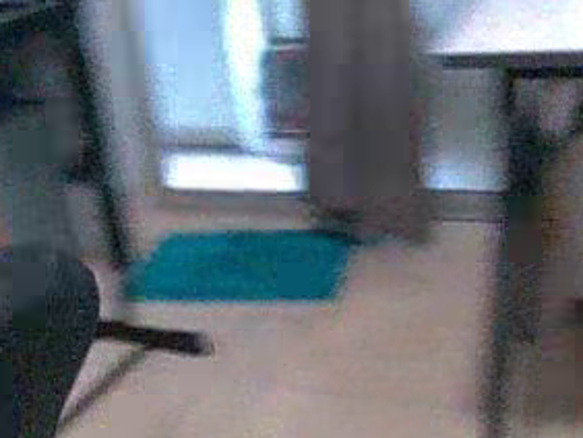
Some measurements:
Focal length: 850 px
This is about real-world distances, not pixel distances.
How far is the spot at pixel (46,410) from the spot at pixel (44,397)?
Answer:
0.3 cm
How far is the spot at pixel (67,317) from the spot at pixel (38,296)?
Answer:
0.8 cm
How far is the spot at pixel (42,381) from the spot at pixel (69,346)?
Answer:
1.2 cm
